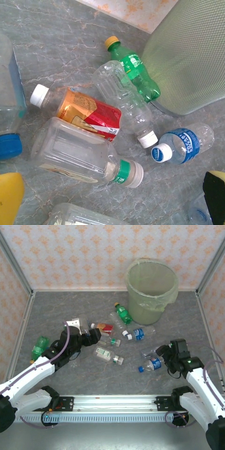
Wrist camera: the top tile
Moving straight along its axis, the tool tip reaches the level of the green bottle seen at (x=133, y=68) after 29.1cm.
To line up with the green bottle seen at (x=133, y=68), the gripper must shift right.
